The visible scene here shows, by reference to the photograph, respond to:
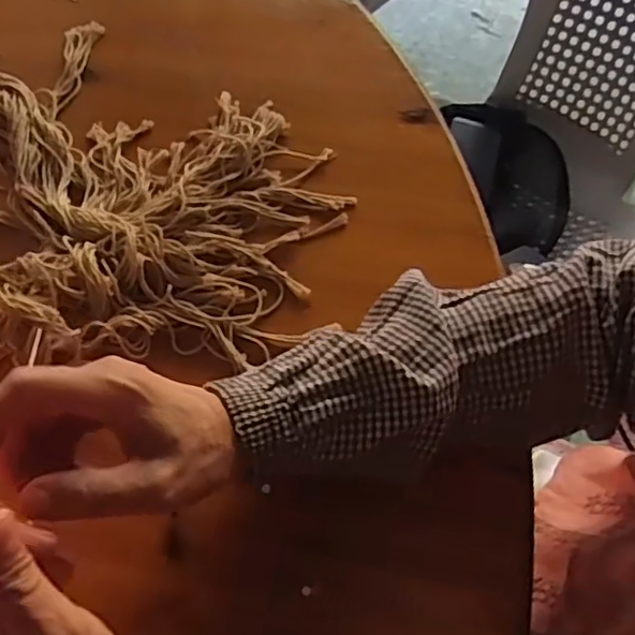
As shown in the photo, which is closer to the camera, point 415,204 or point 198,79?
point 415,204

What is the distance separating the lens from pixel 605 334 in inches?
13.81

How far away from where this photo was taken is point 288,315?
42.9cm

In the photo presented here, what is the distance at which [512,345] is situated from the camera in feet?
1.15

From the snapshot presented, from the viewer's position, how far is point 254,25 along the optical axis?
560 mm

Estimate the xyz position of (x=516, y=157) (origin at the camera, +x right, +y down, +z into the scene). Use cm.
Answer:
(27.2, -22.0, 97.2)

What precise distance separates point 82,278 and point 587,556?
0.33 metres

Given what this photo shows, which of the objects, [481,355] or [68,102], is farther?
[68,102]

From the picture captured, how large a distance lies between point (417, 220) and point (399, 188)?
30mm

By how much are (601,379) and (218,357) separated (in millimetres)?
215

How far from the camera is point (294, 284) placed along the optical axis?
0.43 meters

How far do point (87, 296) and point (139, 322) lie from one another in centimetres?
3.6

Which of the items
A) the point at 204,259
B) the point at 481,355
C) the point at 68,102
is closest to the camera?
the point at 481,355

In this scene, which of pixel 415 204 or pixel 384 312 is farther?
pixel 415 204

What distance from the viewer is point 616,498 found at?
0.42 m

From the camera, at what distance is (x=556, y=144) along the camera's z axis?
966mm

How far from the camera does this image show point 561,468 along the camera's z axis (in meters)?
0.47

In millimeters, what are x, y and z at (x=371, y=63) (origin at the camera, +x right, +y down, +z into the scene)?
(39, -196, 539)

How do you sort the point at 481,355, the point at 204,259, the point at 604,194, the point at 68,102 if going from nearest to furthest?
the point at 481,355
the point at 204,259
the point at 68,102
the point at 604,194

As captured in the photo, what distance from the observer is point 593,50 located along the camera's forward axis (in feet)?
3.04

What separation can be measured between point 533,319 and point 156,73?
1.198 feet

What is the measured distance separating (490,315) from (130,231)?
0.746 ft

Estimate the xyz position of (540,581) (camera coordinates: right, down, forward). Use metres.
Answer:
(0.133, 0.162, 0.405)
